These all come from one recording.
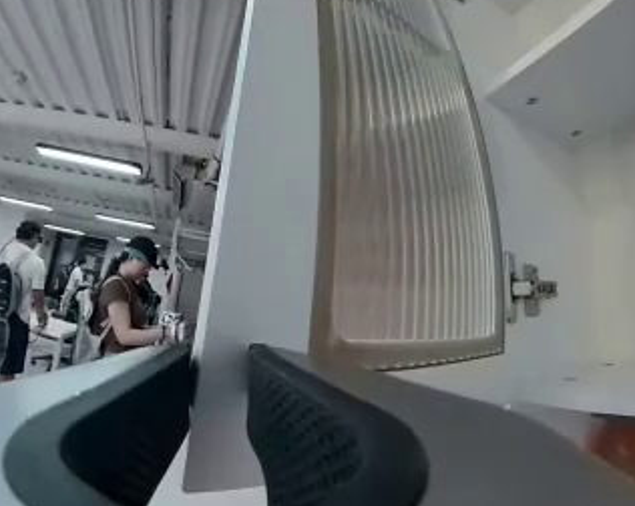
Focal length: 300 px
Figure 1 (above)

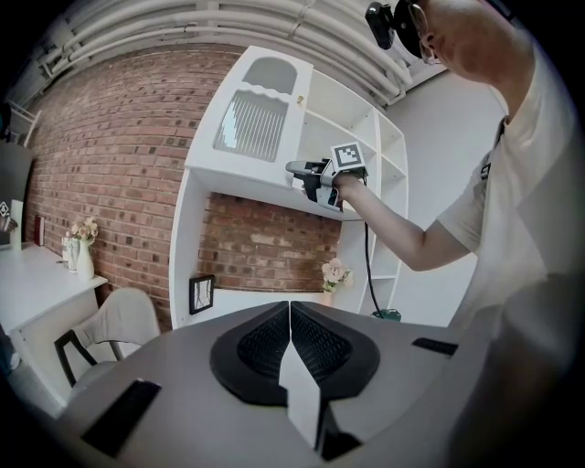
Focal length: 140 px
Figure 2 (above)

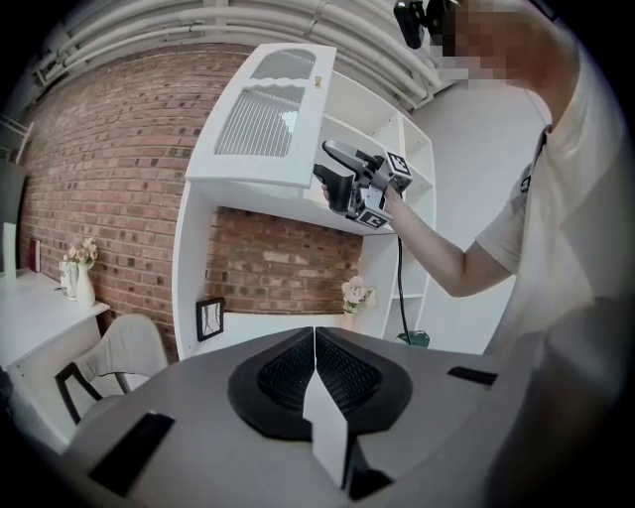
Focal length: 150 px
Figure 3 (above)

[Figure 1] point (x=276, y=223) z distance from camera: 11.5 centimeters
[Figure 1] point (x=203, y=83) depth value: 203.2 centimeters
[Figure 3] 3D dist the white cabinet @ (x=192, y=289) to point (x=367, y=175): 55.4 centimeters
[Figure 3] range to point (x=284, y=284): 68.8 centimeters
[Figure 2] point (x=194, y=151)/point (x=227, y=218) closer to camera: point (x=194, y=151)
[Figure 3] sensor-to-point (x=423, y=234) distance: 25.8 centimeters
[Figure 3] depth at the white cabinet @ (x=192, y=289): 38.0 centimeters
